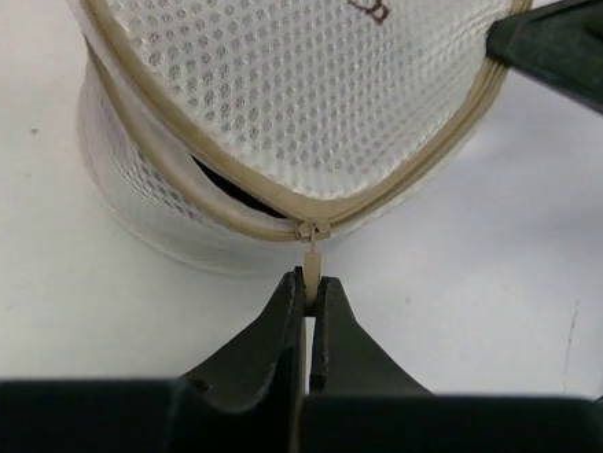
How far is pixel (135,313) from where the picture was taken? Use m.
0.284 meters.
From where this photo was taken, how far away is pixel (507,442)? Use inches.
1.2 inches.
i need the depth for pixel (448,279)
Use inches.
15.4 inches.
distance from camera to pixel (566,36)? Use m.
0.192 meters.
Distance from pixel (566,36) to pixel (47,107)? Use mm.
246 millimeters.
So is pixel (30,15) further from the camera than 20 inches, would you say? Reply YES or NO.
NO.
